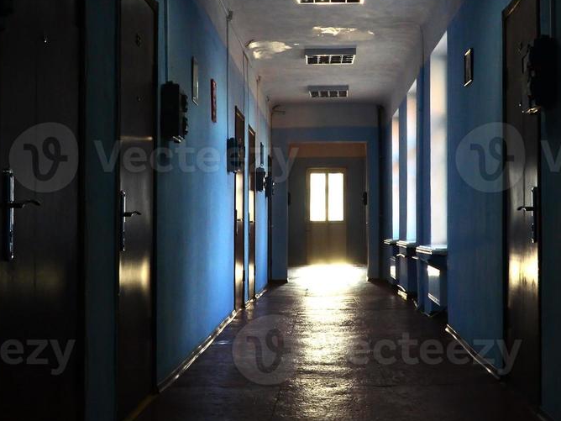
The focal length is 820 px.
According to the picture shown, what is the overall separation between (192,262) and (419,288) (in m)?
3.88

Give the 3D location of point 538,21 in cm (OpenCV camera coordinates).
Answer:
(133, -97, 412)

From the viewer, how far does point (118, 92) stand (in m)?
4.02

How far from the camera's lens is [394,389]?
4849 millimetres

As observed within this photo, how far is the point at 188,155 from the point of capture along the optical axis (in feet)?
19.5

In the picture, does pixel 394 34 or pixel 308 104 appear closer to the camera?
pixel 394 34

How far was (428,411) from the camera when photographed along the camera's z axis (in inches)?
170

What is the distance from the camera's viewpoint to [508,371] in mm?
4933

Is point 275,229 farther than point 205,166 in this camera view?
Yes

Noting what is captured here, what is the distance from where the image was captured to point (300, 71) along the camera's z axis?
11.2 m

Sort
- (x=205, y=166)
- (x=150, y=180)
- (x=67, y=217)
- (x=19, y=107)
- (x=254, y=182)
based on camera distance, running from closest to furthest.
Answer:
1. (x=19, y=107)
2. (x=67, y=217)
3. (x=150, y=180)
4. (x=205, y=166)
5. (x=254, y=182)

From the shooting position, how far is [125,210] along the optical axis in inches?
162

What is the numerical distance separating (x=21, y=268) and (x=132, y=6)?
199cm

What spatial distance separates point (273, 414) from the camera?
426 cm

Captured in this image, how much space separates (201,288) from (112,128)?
8.97 feet

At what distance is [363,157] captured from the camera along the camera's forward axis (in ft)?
61.7

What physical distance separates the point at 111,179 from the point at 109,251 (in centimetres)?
34

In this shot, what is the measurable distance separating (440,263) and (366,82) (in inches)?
191

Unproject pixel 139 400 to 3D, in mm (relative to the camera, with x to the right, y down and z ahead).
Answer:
(-743, 1007, 4454)

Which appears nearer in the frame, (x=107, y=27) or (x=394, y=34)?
(x=107, y=27)

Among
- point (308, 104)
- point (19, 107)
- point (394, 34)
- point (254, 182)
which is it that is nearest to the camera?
point (19, 107)

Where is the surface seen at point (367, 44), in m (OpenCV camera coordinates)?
(1.02, -1.94, 9.52)

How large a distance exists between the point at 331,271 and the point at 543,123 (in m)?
12.8
